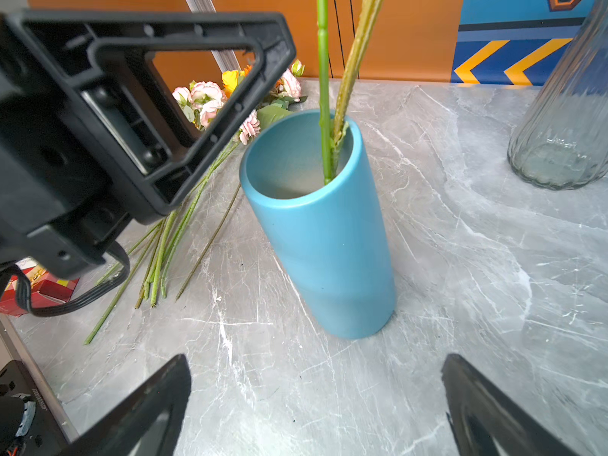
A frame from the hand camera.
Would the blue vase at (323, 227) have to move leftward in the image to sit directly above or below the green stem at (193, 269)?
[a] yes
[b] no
a
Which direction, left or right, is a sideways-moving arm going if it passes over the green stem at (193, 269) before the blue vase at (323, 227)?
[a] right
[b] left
a
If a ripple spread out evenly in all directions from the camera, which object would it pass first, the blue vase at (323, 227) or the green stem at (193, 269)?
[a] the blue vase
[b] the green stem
a
